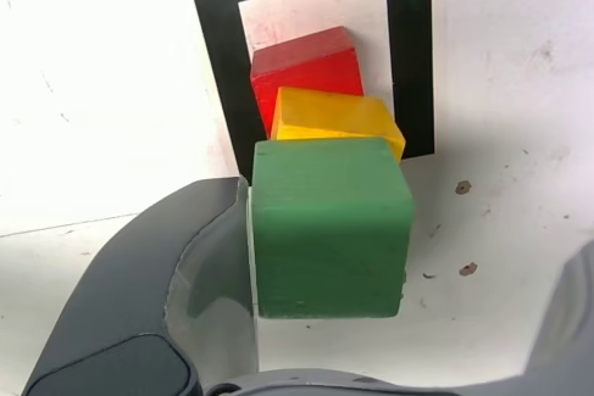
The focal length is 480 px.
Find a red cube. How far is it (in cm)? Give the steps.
Pixel: (305, 62)
Edges: (255, 95), (358, 65)
Size in pixels = √((358 - 255)² + (95 - 65)²) = 107 px
Physical size ≈ 3.9 cm
Distance = focal length · physical size / size in pixels = 480 · 3.9 / 107 = 17.5 cm
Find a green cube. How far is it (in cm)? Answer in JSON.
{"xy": [331, 227], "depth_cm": 11.7}
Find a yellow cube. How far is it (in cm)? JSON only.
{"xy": [333, 116], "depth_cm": 15.8}
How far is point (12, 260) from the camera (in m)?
0.29
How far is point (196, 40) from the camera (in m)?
0.21
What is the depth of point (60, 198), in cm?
26.1
